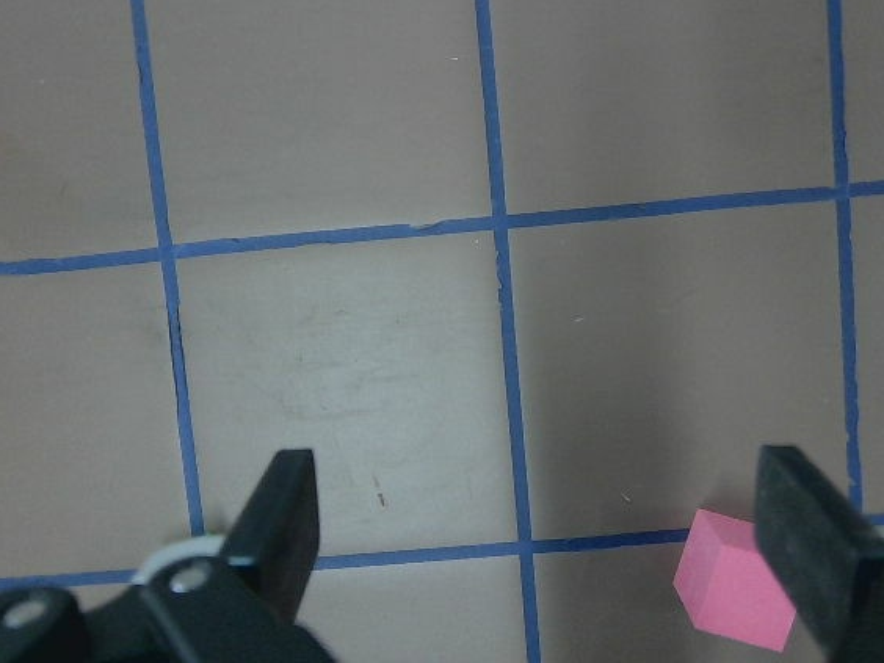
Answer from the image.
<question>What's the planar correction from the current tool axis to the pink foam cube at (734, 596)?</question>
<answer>right by 14.5 cm / down by 22.4 cm</answer>
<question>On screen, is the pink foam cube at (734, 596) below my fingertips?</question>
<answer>yes</answer>
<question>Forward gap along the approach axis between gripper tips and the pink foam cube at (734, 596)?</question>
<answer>roughly 27.7 cm</answer>
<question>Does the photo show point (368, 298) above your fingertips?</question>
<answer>yes</answer>
